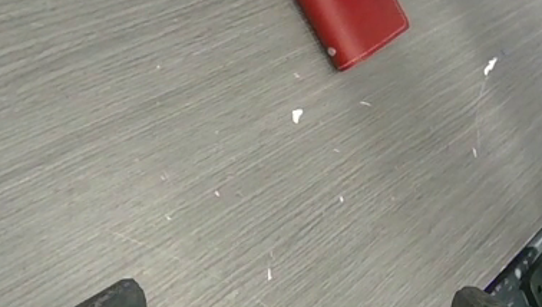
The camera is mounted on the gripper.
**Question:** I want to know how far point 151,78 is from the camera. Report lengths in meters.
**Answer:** 0.353 m

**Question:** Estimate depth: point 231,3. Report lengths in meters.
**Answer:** 0.398 m

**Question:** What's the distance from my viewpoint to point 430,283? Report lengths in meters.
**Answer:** 0.445 m

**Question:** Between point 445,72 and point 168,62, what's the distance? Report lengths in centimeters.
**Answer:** 24.9 cm

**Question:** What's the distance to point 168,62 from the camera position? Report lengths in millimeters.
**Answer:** 362 mm

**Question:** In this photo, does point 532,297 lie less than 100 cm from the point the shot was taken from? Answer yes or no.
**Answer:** Yes

